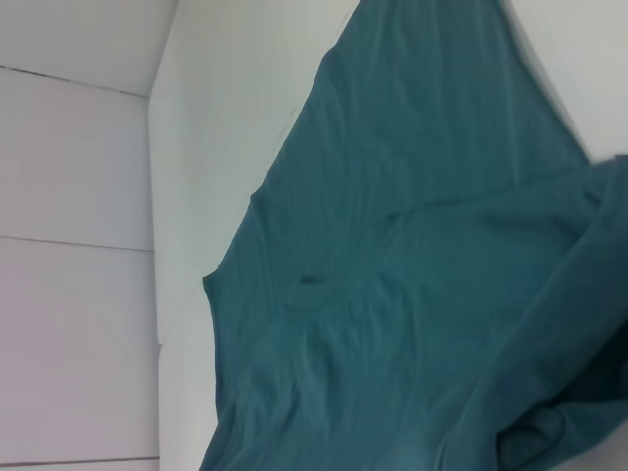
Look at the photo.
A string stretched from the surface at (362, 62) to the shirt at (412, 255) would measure 17.4 cm.
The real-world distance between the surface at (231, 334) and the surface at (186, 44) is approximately 59.9 cm.
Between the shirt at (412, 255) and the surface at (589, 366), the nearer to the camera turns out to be the surface at (589, 366).
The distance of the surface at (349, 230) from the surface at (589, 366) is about 23.5 cm.
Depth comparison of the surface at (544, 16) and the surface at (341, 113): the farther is the surface at (341, 113).
